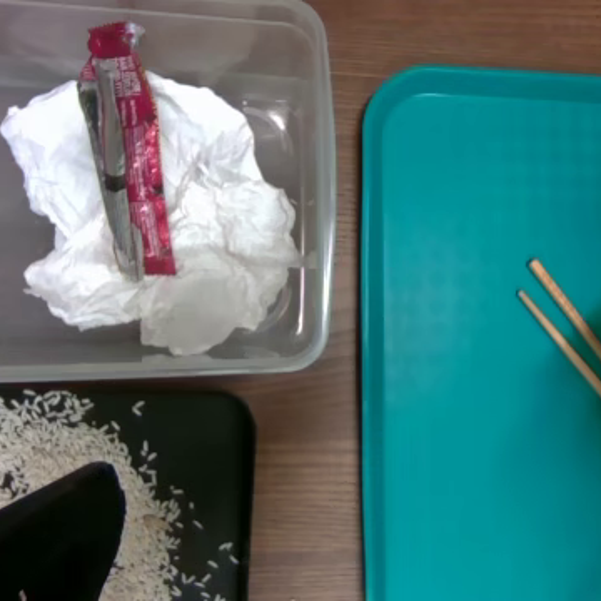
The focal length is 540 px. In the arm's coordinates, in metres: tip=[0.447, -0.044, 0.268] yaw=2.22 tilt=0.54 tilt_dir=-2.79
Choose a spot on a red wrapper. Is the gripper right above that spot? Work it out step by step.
Red wrapper: at (112, 39)
Going straight down, the gripper lands at: (311, 374)
Gap right in the picture: about -0.100 m
Gap up in the picture: about 0.164 m
Picture right, in the arm's axes = (cos(yaw), sin(yaw)) = (cos(2.22), sin(2.22)) = (-0.605, 0.797)
Picture up, in the arm's axes = (-sin(yaw), cos(yaw)) = (-0.797, -0.605)
Move = gap right * picture right + gap up * picture up = -0.100 * (-0.605, 0.797) + 0.164 * (-0.797, -0.605) = (-0.070, -0.179) m
Goal = tip + move = (0.447, -0.044) + (-0.070, -0.179) = (0.377, -0.223) m
Length of the move = sqrt((-0.070)^2 + (-0.179)^2) = 0.192 m
Lined up (within 0.02 m)? 0.192 >= 0.02, so no
